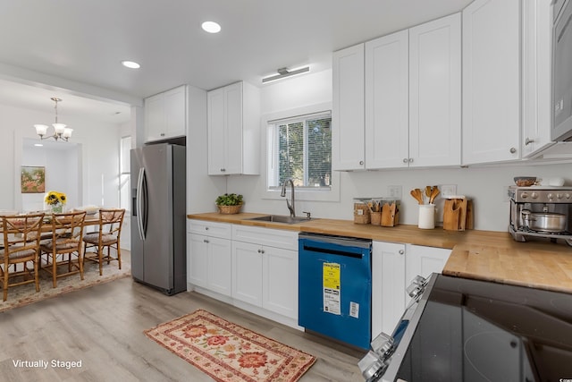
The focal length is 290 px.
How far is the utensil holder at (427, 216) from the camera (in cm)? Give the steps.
Edge pixels: (426, 203), (426, 229)
Real size across the view ≈ 20.0 cm
Apparent size = 229 - 203 = 26 px
Distance = focal length × real size / apparent size = 290 × 20.0 / 26 = 223.1 cm
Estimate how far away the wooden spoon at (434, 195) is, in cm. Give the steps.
Edge pixels: (436, 185), (432, 204)
Real size across the view ≈ 15.4 cm
Apparent size = √((436 - 432)² + (204 - 185)²) = 19 px
Distance = focal length × real size / apparent size = 290 × 15.4 / 19 = 235.1 cm
